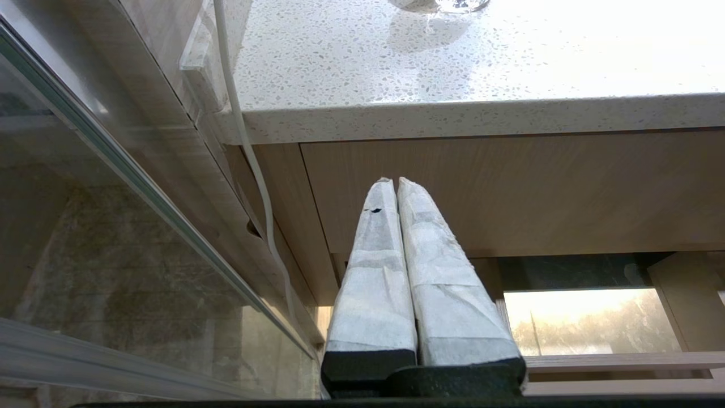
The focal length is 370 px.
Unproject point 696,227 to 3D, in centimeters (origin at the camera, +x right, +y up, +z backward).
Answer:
(50.5, -2.3, -54.5)

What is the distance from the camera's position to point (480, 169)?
1.316 feet

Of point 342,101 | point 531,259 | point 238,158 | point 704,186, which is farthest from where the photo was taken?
point 531,259

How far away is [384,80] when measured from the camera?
0.283 m

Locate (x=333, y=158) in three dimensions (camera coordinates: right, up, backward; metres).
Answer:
(-0.030, 0.055, -0.377)

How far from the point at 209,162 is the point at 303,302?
40.7 cm

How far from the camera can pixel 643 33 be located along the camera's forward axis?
12.29 inches

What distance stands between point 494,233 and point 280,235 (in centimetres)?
31.3

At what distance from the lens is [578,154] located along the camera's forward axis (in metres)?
0.381

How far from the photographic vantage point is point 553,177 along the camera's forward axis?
0.416 metres

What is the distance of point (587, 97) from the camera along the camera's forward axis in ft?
0.928

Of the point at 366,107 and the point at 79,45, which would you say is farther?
the point at 366,107

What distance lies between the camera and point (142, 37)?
215mm

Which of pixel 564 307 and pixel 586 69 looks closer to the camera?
pixel 586 69

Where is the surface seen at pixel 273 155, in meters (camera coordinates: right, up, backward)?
(-0.091, 0.057, -0.372)

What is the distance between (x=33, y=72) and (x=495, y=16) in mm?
340

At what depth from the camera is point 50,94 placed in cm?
20.1

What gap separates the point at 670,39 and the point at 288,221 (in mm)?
440

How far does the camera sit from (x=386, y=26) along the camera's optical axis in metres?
0.317

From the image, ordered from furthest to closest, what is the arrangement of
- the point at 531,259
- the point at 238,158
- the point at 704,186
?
the point at 531,259, the point at 704,186, the point at 238,158

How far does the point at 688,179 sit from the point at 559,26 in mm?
271

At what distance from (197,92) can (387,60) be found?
14.8cm
